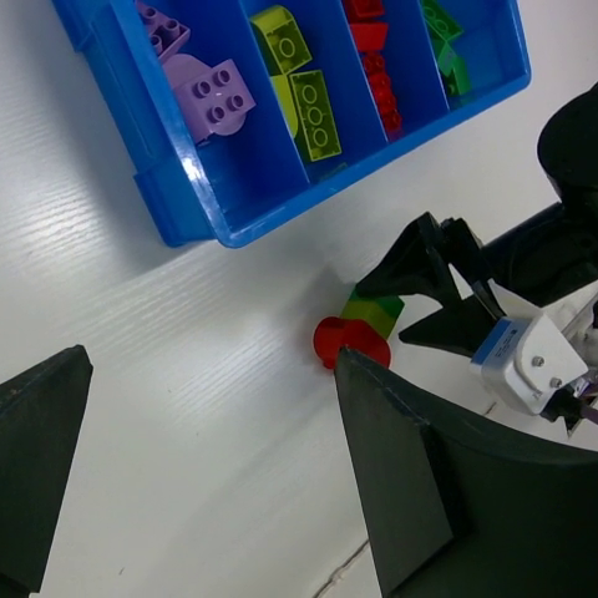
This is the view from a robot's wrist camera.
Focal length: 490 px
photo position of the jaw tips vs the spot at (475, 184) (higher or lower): lower
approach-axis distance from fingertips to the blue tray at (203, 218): 12 centimeters
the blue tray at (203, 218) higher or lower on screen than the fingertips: higher
